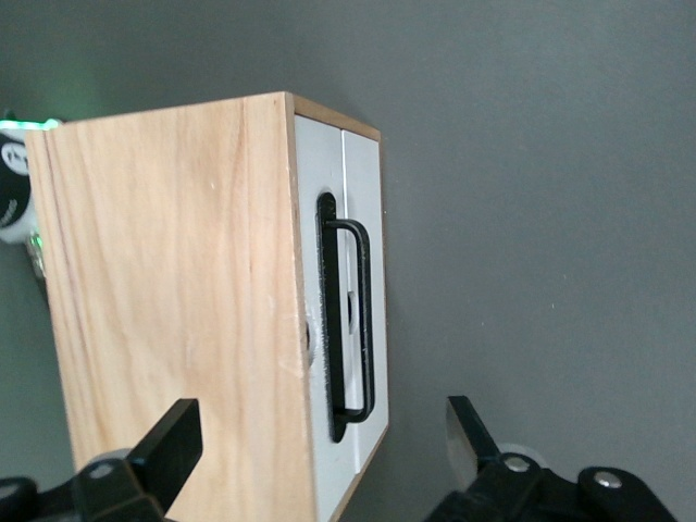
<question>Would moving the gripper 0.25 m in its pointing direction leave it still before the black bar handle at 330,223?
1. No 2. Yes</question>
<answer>1.</answer>
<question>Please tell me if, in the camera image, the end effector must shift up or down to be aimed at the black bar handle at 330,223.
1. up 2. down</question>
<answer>1.</answer>
